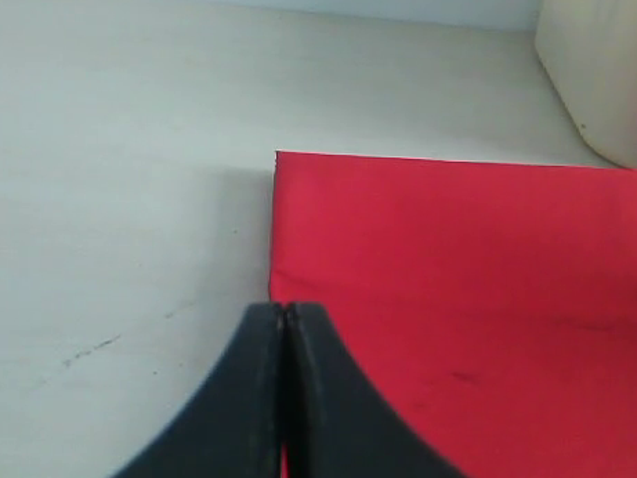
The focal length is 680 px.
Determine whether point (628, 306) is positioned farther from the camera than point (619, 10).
No.
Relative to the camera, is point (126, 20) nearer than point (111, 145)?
No.
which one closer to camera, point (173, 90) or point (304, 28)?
Point (173, 90) is closer to the camera.
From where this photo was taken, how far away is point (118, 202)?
Around 0.403 meters.
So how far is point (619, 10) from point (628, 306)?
0.205 meters
